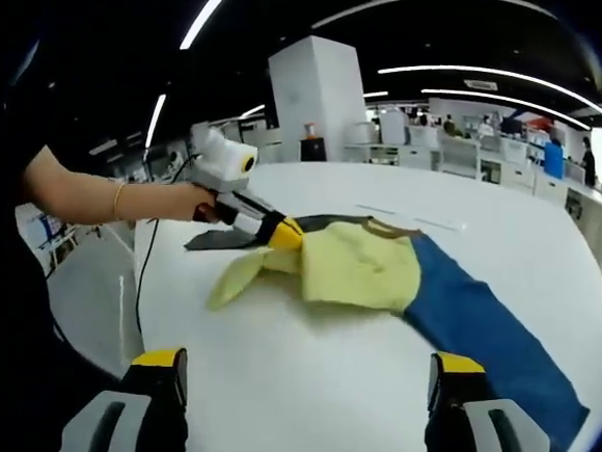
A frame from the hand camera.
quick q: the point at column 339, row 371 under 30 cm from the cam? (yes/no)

Yes

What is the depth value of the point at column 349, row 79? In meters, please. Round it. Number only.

2.86

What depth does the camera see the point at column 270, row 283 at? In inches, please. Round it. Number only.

13

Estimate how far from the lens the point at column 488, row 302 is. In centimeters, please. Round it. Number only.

19

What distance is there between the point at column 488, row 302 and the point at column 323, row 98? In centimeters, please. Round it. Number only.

305

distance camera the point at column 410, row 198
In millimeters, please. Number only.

573

